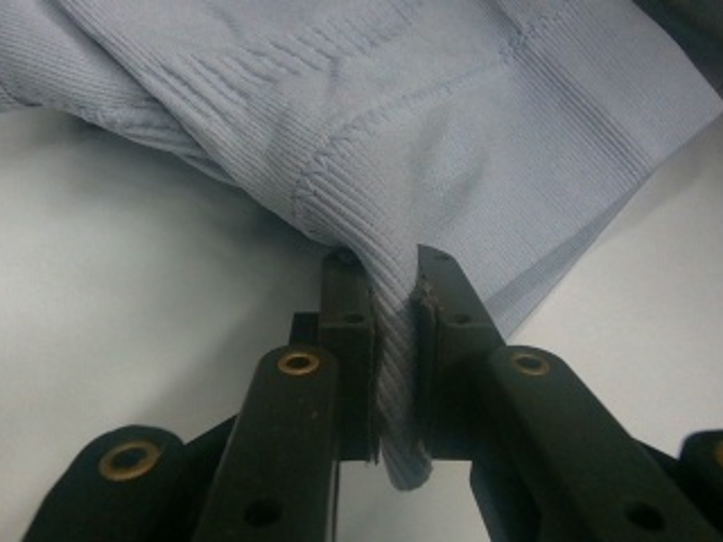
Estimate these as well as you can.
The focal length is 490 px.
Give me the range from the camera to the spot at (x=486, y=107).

15.9 cm

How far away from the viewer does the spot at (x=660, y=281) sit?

15.8 cm

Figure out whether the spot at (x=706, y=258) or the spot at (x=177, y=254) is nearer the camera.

The spot at (x=177, y=254)

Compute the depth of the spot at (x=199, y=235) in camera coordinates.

13.7 cm

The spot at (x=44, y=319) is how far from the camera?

12.0 cm

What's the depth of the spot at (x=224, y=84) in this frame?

10.9 cm

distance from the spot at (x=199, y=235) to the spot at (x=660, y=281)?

14.2 cm

